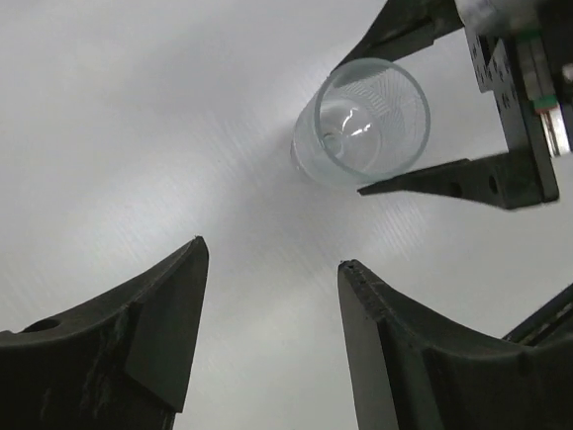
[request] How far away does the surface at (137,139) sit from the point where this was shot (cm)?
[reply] approximately 32.1 centimetres
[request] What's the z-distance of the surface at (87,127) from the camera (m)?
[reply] approximately 0.315 metres
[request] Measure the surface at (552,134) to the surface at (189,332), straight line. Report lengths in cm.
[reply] approximately 14.5 centimetres
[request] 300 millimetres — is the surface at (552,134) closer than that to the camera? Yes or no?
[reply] yes
